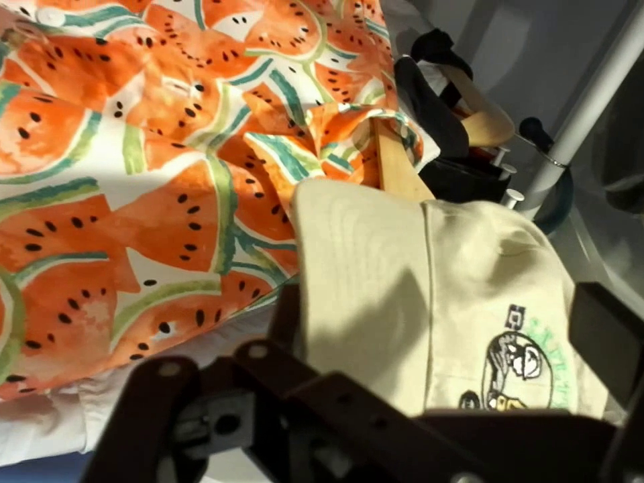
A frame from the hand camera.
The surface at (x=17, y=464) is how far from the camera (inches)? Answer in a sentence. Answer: From the viewpoint of this photo, the surface at (x=17, y=464) is 9.7 in away.
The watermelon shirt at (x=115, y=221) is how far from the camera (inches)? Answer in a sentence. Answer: From the viewpoint of this photo, the watermelon shirt at (x=115, y=221) is 10.2 in away.
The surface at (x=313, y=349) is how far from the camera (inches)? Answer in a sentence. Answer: From the viewpoint of this photo, the surface at (x=313, y=349) is 5.7 in away.
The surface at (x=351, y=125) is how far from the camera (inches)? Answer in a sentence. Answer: From the viewpoint of this photo, the surface at (x=351, y=125) is 13.8 in away.
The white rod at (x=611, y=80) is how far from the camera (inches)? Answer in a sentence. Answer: From the viewpoint of this photo, the white rod at (x=611, y=80) is 19.0 in away.
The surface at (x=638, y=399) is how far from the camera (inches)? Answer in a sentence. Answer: From the viewpoint of this photo, the surface at (x=638, y=399) is 3.5 in away.
